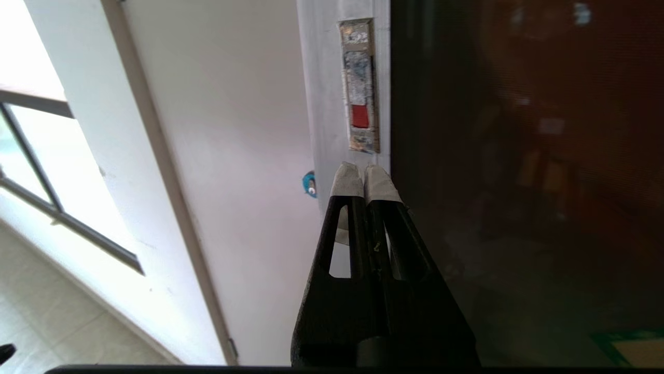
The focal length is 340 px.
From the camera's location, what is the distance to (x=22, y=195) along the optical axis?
2284 millimetres

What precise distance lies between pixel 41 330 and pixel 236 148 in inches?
87.06

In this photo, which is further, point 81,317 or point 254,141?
point 81,317

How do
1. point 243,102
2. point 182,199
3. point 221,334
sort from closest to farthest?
point 243,102
point 182,199
point 221,334

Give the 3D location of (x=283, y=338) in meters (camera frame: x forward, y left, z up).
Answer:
(0.961, 0.145, -0.430)

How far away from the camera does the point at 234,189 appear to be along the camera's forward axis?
0.747 m

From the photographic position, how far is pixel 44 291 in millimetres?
2256

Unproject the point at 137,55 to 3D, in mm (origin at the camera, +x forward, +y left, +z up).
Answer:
(717, 424, 285)

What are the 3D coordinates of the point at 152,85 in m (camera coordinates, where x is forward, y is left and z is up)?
(0.729, 0.397, 0.224)

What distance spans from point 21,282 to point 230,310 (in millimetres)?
2309

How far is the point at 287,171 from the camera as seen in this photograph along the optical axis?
0.629 metres

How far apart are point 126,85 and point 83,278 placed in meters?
1.885

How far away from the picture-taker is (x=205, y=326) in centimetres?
118.5

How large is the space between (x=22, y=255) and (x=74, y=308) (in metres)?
1.027

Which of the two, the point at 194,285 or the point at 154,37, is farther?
the point at 194,285

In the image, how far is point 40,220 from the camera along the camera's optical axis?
2.093 m

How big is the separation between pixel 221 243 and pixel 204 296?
0.994ft

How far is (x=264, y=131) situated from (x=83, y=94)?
61.3 cm

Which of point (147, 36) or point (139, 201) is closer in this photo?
point (147, 36)

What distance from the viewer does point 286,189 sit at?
65.3 centimetres

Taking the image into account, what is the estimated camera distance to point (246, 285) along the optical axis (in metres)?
0.930

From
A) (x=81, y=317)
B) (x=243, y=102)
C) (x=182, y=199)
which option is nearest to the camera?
(x=243, y=102)

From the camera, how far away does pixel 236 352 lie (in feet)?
4.023
